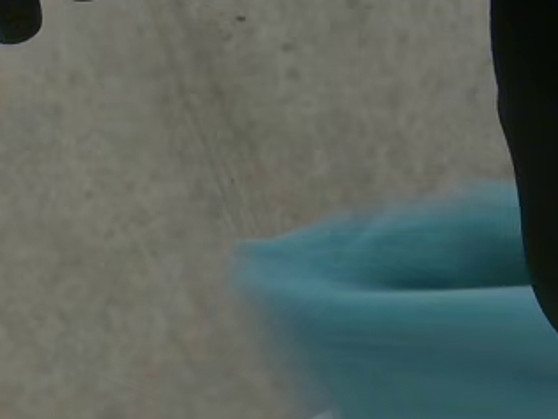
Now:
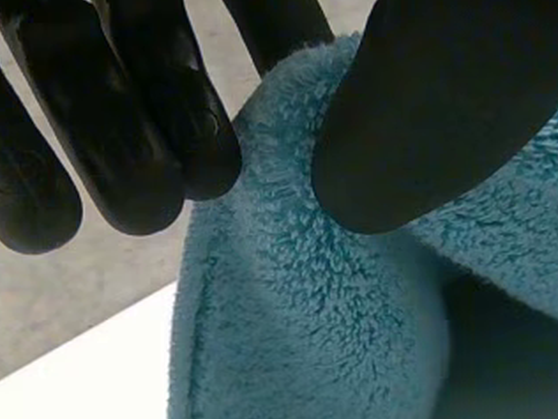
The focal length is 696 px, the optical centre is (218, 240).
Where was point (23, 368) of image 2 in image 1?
out of view
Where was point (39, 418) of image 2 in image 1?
out of view
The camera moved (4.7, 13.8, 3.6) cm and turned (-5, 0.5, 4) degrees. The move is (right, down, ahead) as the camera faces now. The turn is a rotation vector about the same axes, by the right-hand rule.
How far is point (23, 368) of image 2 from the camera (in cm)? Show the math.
In image 1: out of view, so can't triangulate
Estimated depth ~ 67.6 cm
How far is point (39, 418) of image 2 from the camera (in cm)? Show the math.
In image 1: out of view, so can't triangulate
Estimated depth ~ 55.7 cm
